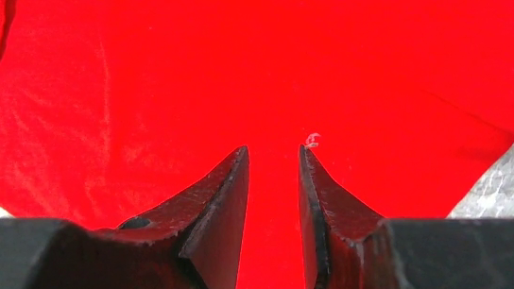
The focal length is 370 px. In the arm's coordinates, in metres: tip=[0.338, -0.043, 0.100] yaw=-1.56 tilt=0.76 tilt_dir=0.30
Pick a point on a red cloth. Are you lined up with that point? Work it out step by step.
Red cloth: pixel (190, 23)
Where the gripper would land, going straight down: (316, 118)
Gap right in the picture: about -0.084 m
Gap up in the picture: about 0.061 m
Picture right, in the arm's axes = (cos(yaw), sin(yaw)) = (cos(-1.56), sin(-1.56)) = (0.011, -1.000)
Picture up, in the arm's axes = (-sin(yaw), cos(yaw)) = (1.000, 0.011)
Move = gap right * picture right + gap up * picture up = -0.084 * (0.011, -1.000) + 0.061 * (1.000, 0.011) = (0.060, 0.085) m
New position = tip + move = (0.338, -0.043) + (0.060, 0.085) = (0.398, 0.042) m
Length of the move = sqrt(0.060^2 + 0.085^2) = 0.104 m
Lined up (within 0.02 m)? 0.104 >= 0.02, so no
